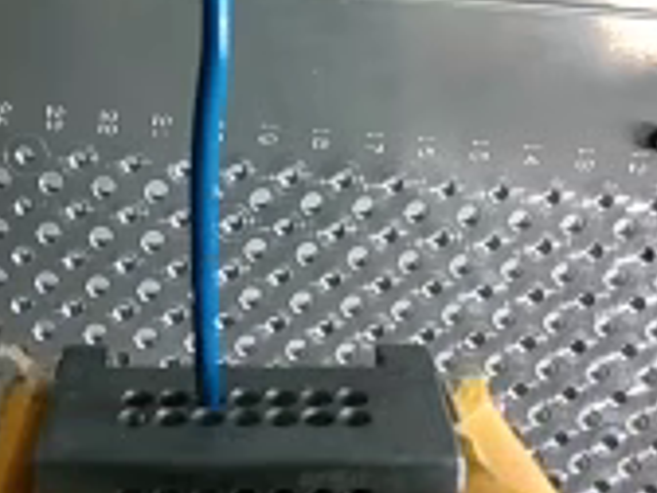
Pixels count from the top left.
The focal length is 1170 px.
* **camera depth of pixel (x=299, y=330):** 46 centimetres.
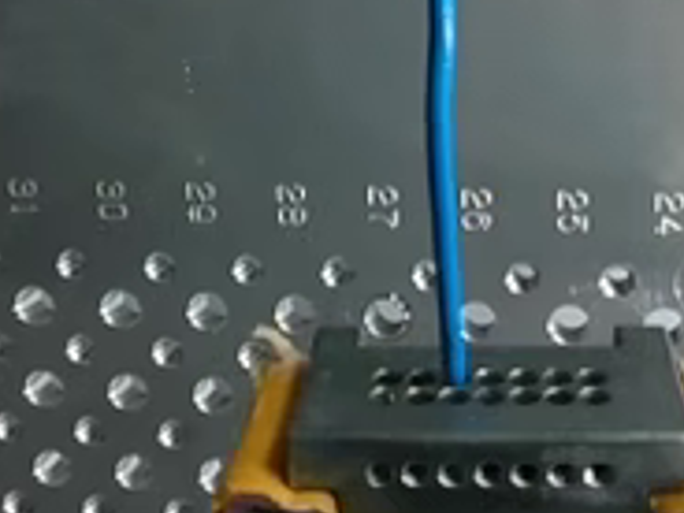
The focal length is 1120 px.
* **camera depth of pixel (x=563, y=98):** 22 centimetres.
